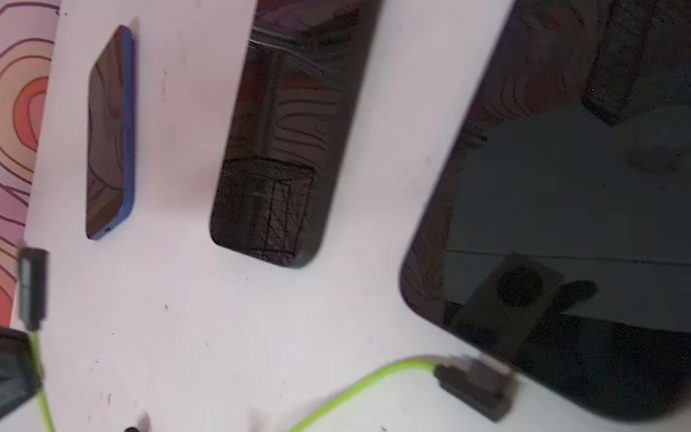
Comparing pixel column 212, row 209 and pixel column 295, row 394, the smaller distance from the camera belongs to pixel column 295, row 394.
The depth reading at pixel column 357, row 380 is 0.180 m.
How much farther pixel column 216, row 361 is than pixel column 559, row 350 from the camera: 0.090 m.
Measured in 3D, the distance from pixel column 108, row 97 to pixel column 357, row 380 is 0.303 m.
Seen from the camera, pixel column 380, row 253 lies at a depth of 0.187 m.
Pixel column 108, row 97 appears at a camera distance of 0.368 m.
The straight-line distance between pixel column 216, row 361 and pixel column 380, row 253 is 0.100 m.
